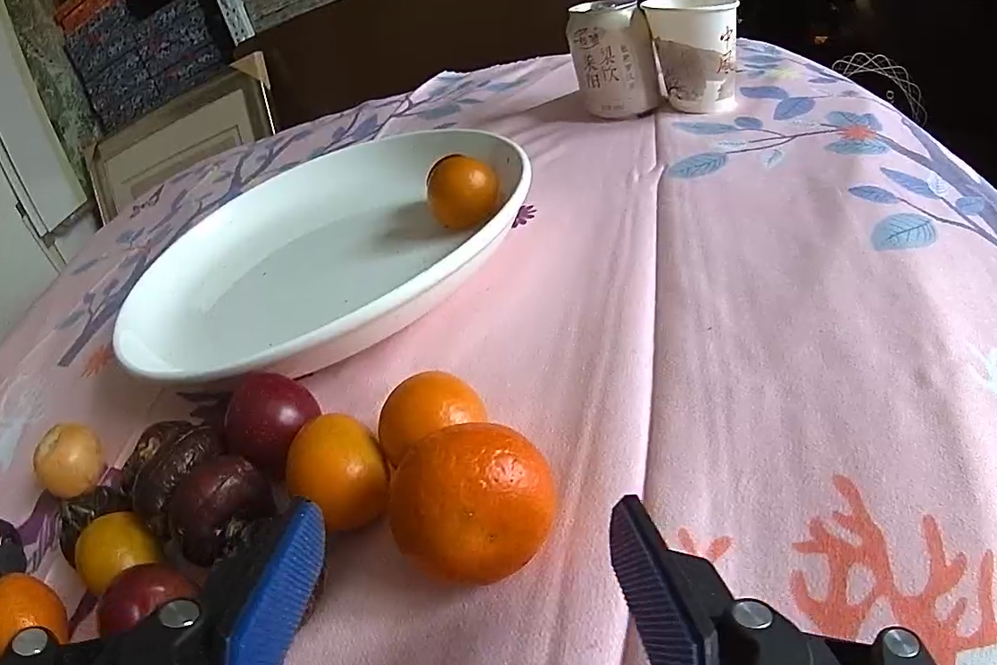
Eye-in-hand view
1. Which side of the paper cup is the inner side, facing the large orange at (472, 492), in the image, left or right? Format: JSON
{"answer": "left"}
2. Relative to the paper cup, is steering to the right a move away from or toward it? Format: JSON
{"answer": "toward"}
3. A card covers exactly one half of the image, right or left. Which half must it be if the part of the white plate at (333, 254) is hidden? Format: JSON
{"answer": "left"}
4. If a second camera were placed far out along the first camera's view direction, facing back at it, which object would it see as more distant, the paper cup or the large orange at (472, 492)? Format: JSON
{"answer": "the large orange"}
5. Would the paper cup need a longer hook than the large orange at (472, 492) to pull it in to the camera? Format: JSON
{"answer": "yes"}
